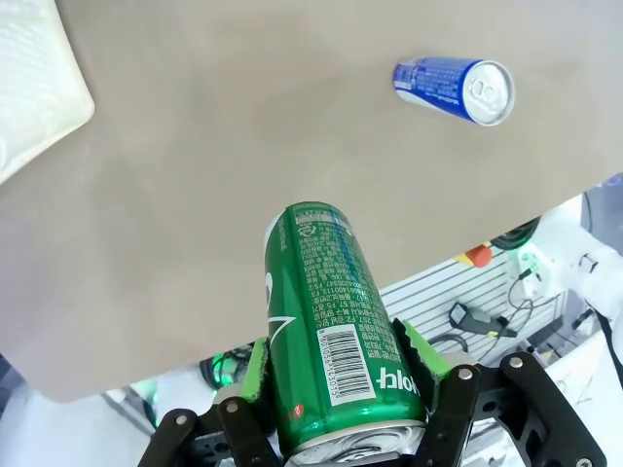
is pixel <136, 319> behind the slim green metal drink can @ <330, 330> depth-wise
Return a boolean. True
the camera and pixel <176, 336> more than 100 cm apart? Return a boolean. False
which is deeper pixel <354, 269> or pixel <240, 147> pixel <240, 147>
Depth of pixel <238, 449> from the viewer in centimetres? A rough figure will do. Number only. 8
Can you see whether pixel <381, 229> or pixel <305, 431> is farther from the camera? pixel <381, 229>
Roughly how far is the slim green metal drink can @ <330, 330> from pixel <354, 269> in the actual scene in centimetres? A rough figure will do. Number only. 3
